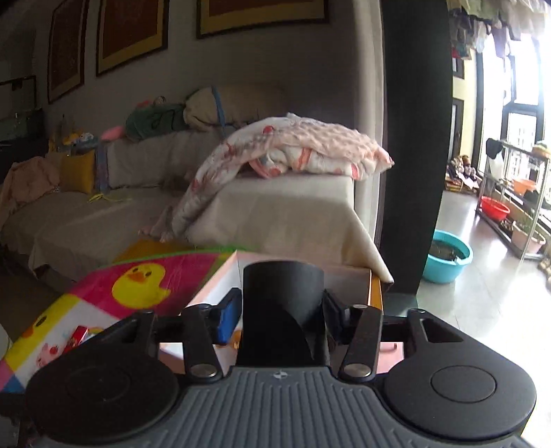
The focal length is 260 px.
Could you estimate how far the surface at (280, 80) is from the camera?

1.088 m.

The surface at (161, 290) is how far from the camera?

0.394 m.

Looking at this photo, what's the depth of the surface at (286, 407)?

0.042 m.

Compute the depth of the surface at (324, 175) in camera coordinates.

0.509 m.

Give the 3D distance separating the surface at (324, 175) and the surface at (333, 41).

0.880 m.

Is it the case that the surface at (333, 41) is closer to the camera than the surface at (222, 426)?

No.

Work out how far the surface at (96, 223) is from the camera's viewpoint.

0.837 m.

